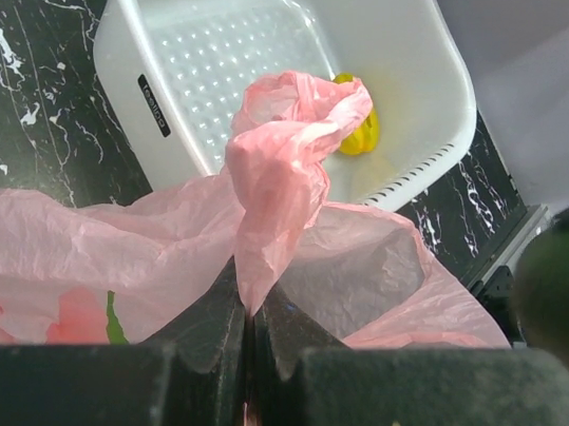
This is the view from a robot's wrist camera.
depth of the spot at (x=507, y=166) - 86 cm
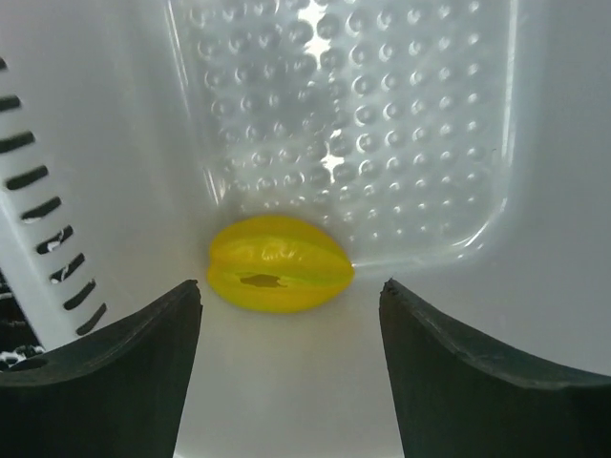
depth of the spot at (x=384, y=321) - 14 cm
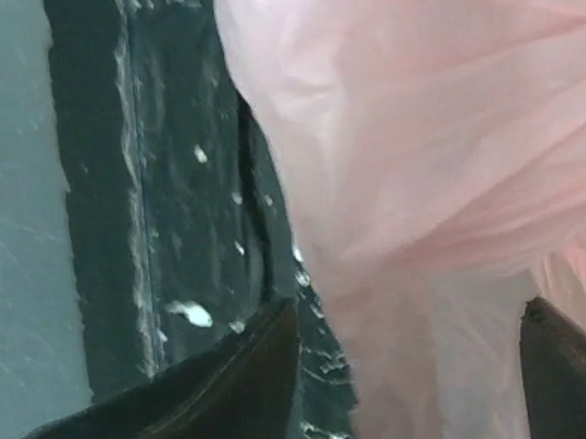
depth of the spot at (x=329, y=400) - 35 cm
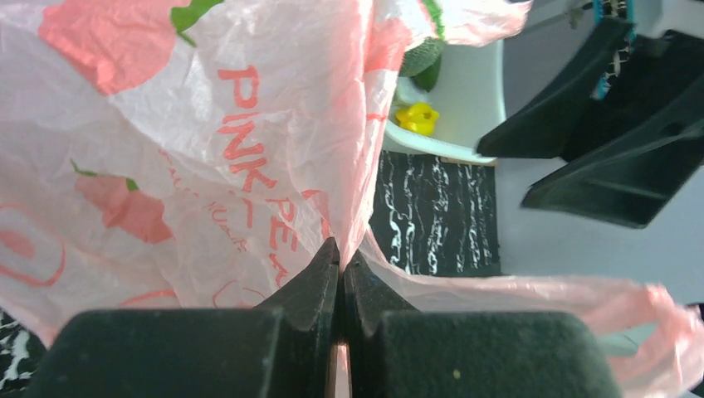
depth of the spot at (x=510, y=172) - 90 cm
